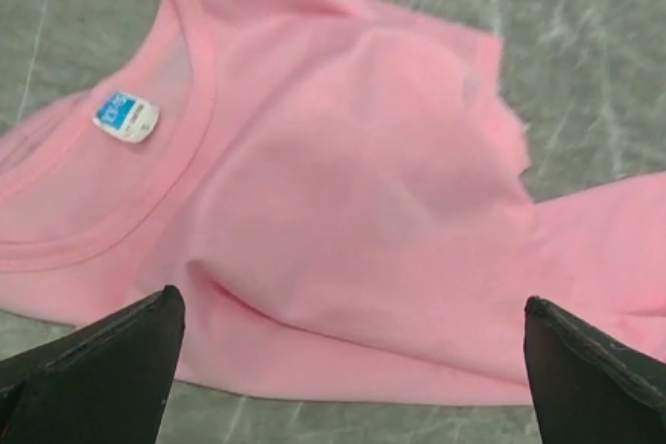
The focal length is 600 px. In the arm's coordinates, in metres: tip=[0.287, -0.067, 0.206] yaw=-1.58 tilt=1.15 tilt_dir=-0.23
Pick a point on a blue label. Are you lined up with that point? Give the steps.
Blue label: pixel (114, 111)
Going straight down, the gripper lands at: (209, 339)
Error right in the picture ≈ -0.059 m
Error up in the picture ≈ 0.117 m
Picture right, in the arm's axes = (cos(yaw), sin(yaw)) = (cos(-1.58), sin(-1.58)) = (-0.009, -1.000)
Picture up, in the arm's axes = (-sin(yaw), cos(yaw)) = (1.000, -0.009)
Move = error right * picture right + error up * picture up = -0.059 * (-0.009, -1.000) + 0.117 * (1.000, -0.009) = (0.118, 0.058) m
Goal = tip + move = (0.287, -0.067) + (0.118, 0.058) = (0.405, -0.009) m
Length of the move = sqrt(0.118^2 + 0.058^2) = 0.131 m
Lined up (within 0.02 m)? 0.131 >= 0.02, so no
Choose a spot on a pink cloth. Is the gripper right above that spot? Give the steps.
Pink cloth: pixel (352, 237)
Going straight down, the gripper lands at: (209, 339)
Error right in the picture ≈ 0.075 m
Error up in the picture ≈ 0.061 m
Picture right, in the arm's axes = (cos(yaw), sin(yaw)) = (cos(-1.58), sin(-1.58)) = (-0.009, -1.000)
Picture up, in the arm's axes = (-sin(yaw), cos(yaw)) = (1.000, -0.009)
Move = error right * picture right + error up * picture up = 0.075 * (-0.009, -1.000) + 0.061 * (1.000, -0.009) = (0.060, -0.076) m
Goal = tip + move = (0.287, -0.067) + (0.060, -0.076) = (0.347, -0.143) m
Length of the move = sqrt(0.060^2 + (-0.076)^2) = 0.097 m
Lined up (within 0.02 m)? 0.097 >= 0.02, so no
